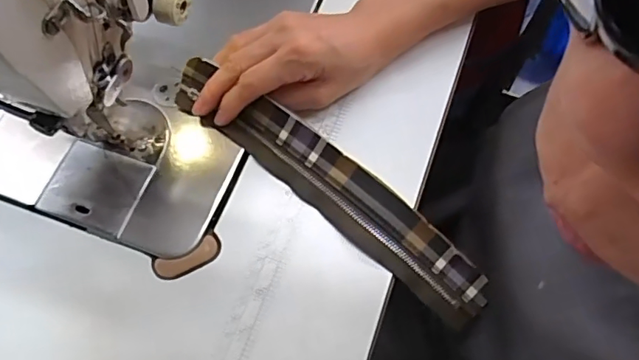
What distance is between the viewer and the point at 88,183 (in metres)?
0.364

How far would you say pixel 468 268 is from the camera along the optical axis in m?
0.340

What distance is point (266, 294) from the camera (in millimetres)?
332

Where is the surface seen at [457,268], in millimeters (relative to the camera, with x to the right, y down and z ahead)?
(89, 57, 340)

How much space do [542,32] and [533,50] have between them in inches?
0.96

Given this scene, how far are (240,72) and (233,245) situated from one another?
11.4cm

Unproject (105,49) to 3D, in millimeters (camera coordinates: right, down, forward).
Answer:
(-115, -70, 284)

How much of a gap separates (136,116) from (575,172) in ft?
1.119

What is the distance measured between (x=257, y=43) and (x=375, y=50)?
3.34 inches

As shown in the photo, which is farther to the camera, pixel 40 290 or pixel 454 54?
pixel 454 54

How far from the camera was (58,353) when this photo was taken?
32.0 cm

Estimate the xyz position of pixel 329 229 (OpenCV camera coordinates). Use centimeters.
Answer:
(0.7, 3.2, 34.9)

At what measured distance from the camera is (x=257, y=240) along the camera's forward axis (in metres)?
0.346

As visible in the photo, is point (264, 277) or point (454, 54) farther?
point (454, 54)

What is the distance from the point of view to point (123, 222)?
0.350 meters

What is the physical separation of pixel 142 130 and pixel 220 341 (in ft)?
0.526

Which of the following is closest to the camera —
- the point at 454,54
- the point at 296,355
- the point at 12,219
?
the point at 296,355

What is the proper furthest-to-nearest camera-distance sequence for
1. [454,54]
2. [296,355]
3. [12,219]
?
[454,54] > [12,219] > [296,355]

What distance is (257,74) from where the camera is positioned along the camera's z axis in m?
0.342

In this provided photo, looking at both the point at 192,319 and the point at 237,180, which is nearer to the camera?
the point at 192,319

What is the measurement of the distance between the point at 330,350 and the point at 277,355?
0.105 ft

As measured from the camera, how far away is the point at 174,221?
35.8 cm

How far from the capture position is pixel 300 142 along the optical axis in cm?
35.8
